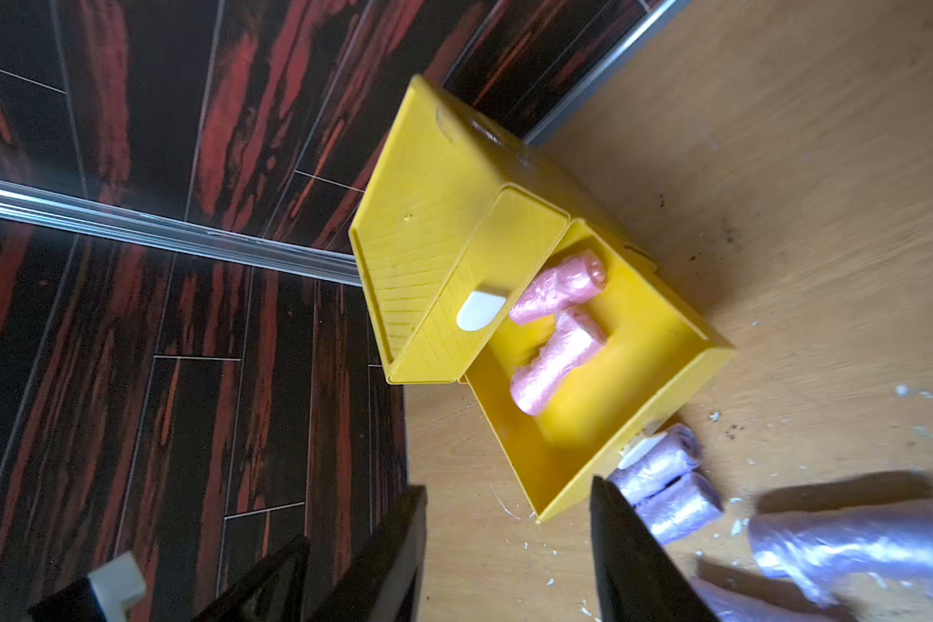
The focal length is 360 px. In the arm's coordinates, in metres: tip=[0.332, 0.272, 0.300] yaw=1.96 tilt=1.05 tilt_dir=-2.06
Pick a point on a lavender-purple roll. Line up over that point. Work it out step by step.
Lavender-purple roll: at (903, 541)
Spot straight below the gripper: (778, 438)
Gap right in the image ≈ 0.059 m
Gap up in the image ≈ -0.047 m
Image right, in the arm's axes = (cos(yaw), sin(yaw)) = (cos(1.96), sin(1.96)) = (-0.379, 0.925)
Image up, in the arm's axes = (-sin(yaw), cos(yaw)) = (-0.925, -0.379)
Move = gap right × image right + gap up × image up = 0.059 × (-0.379, 0.925) + (-0.047) × (-0.925, -0.379) = (0.021, 0.072) m
New position = tip + move = (0.332, 0.272) + (0.021, 0.072) = (0.353, 0.344) m
Distance to move = √(0.021² + 0.072²) = 0.075 m
Lined up already (within 0.02 m)? 0.075 ≥ 0.02, so no
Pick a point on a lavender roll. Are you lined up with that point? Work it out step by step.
Lavender roll: at (684, 507)
Spot straight below the gripper: (778, 438)
Gap right in the image ≈ -0.066 m
Gap up in the image ≈ -0.052 m
Image right, in the arm's axes = (cos(yaw), sin(yaw)) = (cos(1.96), sin(1.96)) = (-0.379, 0.925)
Image up, in the arm's axes = (-sin(yaw), cos(yaw)) = (-0.925, -0.379)
Move = gap right × image right + gap up × image up = -0.066 × (-0.379, 0.925) + (-0.052) × (-0.925, -0.379) = (0.073, -0.041) m
New position = tip + move = (0.332, 0.272) + (0.073, -0.041) = (0.405, 0.231) m
Distance to move = √(0.073² + (-0.041)²) = 0.084 m
Lined up (within 0.02 m)? 0.084 ≥ 0.02, so no
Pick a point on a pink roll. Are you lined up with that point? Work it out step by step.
Pink roll: at (576, 341)
Spot straight below the gripper: (778, 438)
Gap right in the image ≈ -0.103 m
Gap up in the image ≈ 0.070 m
Image right, in the arm's axes = (cos(yaw), sin(yaw)) = (cos(1.96), sin(1.96)) = (-0.379, 0.925)
Image up, in the arm's axes = (-sin(yaw), cos(yaw)) = (-0.925, -0.379)
Move = gap right × image right + gap up × image up = -0.103 × (-0.379, 0.925) + 0.070 × (-0.925, -0.379) = (-0.026, -0.122) m
New position = tip + move = (0.332, 0.272) + (-0.026, -0.122) = (0.306, 0.150) m
Distance to move = √((-0.026)² + (-0.122)²) = 0.125 m
Lined up (within 0.02 m)? 0.125 ≥ 0.02, so no
